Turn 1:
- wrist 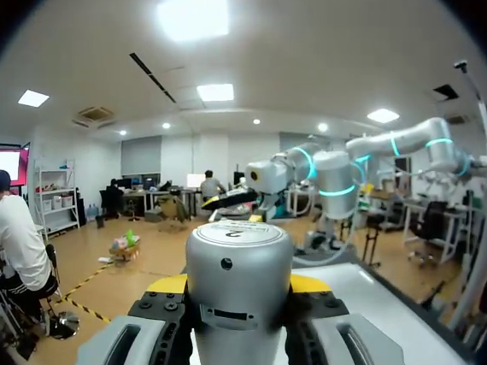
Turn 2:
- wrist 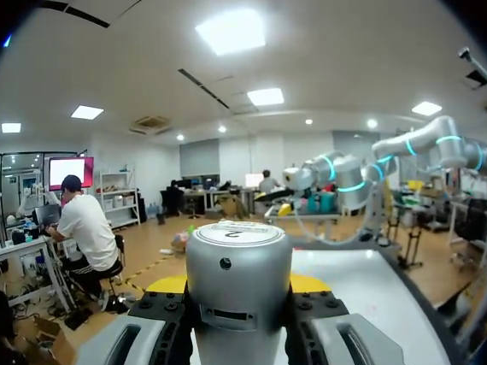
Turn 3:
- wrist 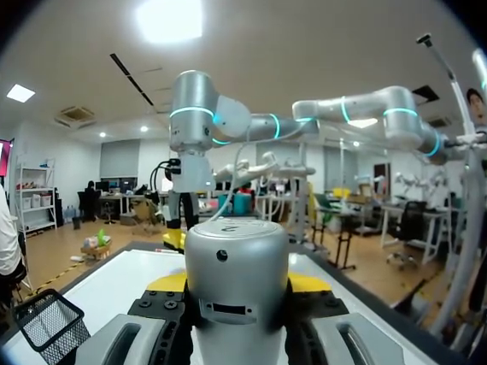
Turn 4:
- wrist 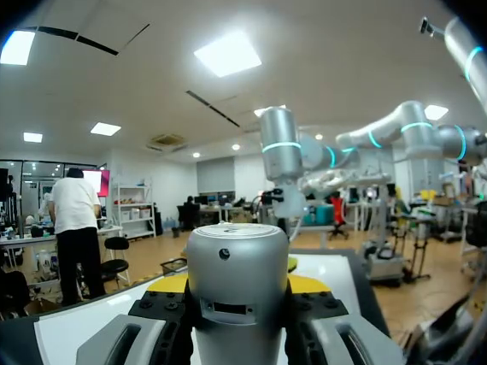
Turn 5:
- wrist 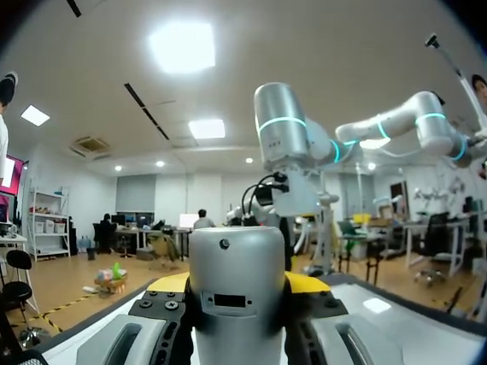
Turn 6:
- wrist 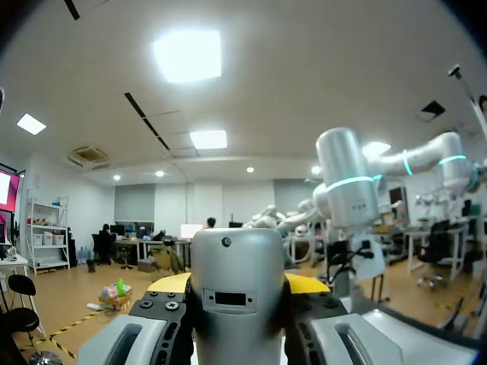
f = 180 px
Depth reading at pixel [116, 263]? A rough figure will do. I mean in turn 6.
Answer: Around 3.9 metres
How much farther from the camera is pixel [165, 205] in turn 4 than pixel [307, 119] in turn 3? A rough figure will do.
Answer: 4.6 metres
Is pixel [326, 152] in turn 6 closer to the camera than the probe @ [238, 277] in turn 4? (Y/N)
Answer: N
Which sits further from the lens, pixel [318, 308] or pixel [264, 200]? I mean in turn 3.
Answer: Pixel [264, 200]
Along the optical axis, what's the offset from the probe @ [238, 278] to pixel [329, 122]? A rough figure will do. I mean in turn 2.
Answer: Around 4.0 metres
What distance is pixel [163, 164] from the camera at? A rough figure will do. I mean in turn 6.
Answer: Around 3.8 metres
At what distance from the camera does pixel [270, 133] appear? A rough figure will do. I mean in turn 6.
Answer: Around 3.1 metres
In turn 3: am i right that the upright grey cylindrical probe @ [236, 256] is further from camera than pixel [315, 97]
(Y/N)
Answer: N
